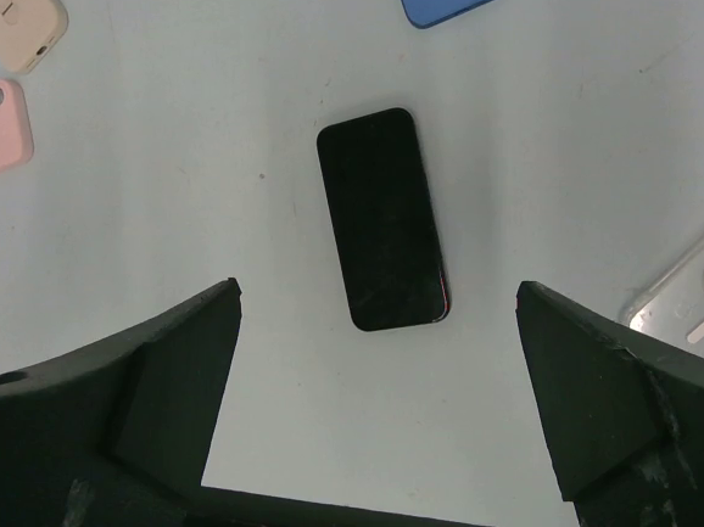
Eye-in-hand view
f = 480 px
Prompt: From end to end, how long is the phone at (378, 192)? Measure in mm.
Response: Roughly 143 mm.

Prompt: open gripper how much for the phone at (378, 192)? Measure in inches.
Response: Roughly 2.8 in.

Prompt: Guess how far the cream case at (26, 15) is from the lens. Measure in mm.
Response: Roughly 399 mm.

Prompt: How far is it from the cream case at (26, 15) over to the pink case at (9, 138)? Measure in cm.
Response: Roughly 10.5 cm.

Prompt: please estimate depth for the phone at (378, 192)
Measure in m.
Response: Roughly 0.322 m.

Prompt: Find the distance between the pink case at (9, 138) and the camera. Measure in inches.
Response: Roughly 16.0 in.

